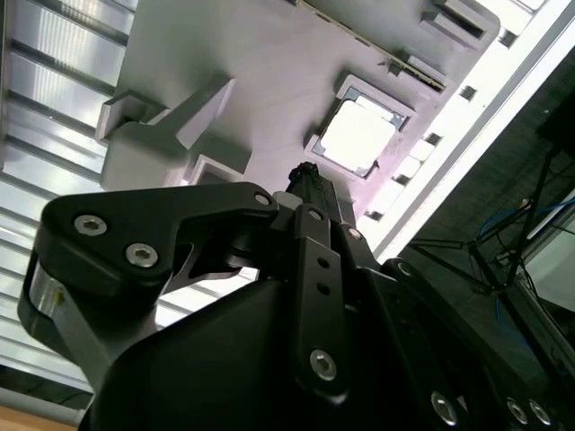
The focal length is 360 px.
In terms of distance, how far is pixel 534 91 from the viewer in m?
0.25

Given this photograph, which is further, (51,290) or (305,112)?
(305,112)

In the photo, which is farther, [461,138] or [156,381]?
[461,138]

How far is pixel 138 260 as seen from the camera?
0.07 m

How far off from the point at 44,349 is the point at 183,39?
0.41 m

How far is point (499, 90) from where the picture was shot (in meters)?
0.25

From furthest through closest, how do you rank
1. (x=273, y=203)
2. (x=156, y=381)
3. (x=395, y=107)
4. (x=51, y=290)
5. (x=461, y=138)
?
1. (x=461, y=138)
2. (x=395, y=107)
3. (x=273, y=203)
4. (x=51, y=290)
5. (x=156, y=381)

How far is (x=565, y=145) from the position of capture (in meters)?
1.07

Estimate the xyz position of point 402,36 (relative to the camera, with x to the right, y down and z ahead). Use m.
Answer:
(0.076, -0.117, 0.233)

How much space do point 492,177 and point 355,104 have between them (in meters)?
1.11

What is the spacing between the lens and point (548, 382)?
5.686 ft

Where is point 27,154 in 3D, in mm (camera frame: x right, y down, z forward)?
(-220, -49, 299)

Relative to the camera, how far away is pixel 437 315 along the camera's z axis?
0.340ft

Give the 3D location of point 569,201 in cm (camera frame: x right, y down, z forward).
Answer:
(73.6, -2.9, 91.6)

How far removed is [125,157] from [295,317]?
0.326 ft

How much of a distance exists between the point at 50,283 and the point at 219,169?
183 mm

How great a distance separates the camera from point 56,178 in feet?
1.02

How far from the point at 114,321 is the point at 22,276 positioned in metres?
0.39

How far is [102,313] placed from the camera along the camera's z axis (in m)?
0.07

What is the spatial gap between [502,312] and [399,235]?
1.47 m

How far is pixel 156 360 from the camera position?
0.06 m

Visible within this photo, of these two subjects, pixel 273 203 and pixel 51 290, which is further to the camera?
pixel 273 203

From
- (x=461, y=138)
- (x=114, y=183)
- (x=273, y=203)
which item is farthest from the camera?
(x=461, y=138)
